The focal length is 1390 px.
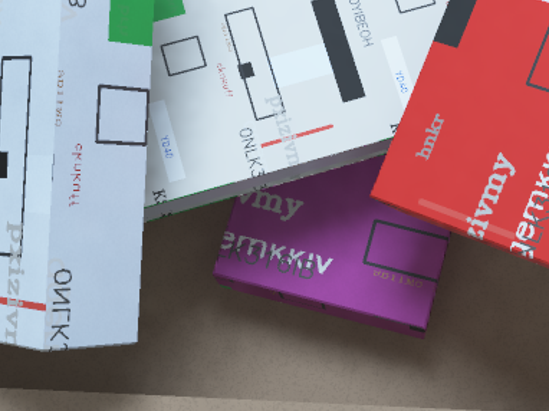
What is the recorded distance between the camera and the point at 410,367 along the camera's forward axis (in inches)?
21.65

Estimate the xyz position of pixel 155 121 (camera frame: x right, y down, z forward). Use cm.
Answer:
(-4.3, -3.0, 50.7)

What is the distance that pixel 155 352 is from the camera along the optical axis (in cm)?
56.0

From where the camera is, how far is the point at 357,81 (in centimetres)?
50.9

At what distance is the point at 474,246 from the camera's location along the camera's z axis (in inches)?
22.00

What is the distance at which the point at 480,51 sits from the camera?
0.483m

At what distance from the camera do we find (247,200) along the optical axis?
542mm

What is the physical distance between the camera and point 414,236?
53.3 centimetres

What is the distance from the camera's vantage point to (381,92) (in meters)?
0.507

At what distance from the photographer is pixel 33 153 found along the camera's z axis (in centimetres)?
44.3

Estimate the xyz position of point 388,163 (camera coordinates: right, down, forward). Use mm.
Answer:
(40, -15, 492)
